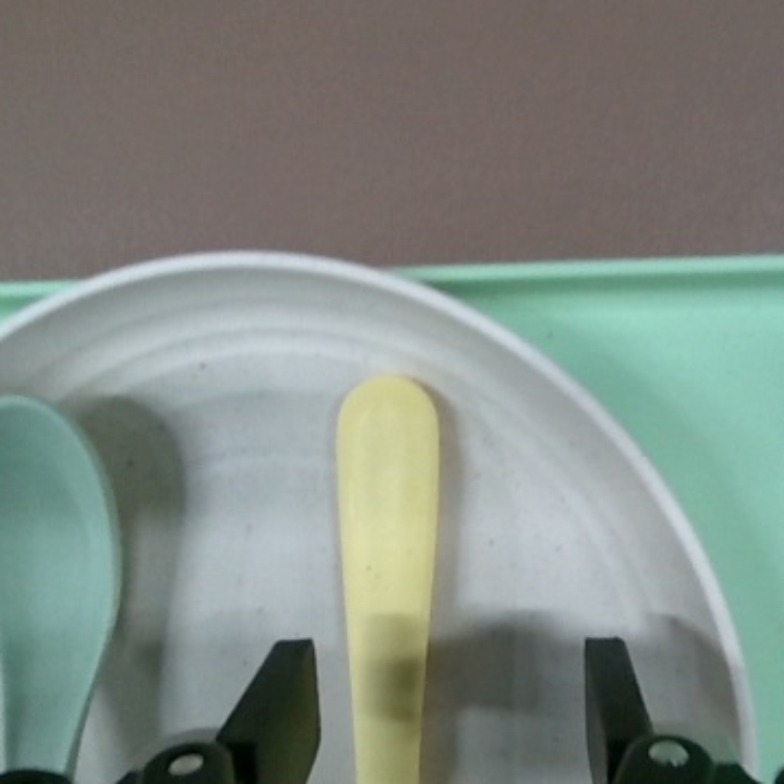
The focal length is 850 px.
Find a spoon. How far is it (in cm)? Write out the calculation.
Position in the image: (31, 494)
Edge pixels: (11, 396), (80, 730)
Size in pixels = sqrt((80 - 11)**2 + (730 - 396)**2) = 341 px
True size ~ 7.2 cm
Distance = focal length * true size / size in pixels = 850 * 7.2 / 341 = 17.9 cm
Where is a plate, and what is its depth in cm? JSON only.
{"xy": [206, 370], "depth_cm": 18.7}
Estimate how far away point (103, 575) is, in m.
0.178
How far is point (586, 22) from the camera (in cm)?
18.7
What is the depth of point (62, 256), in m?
0.202
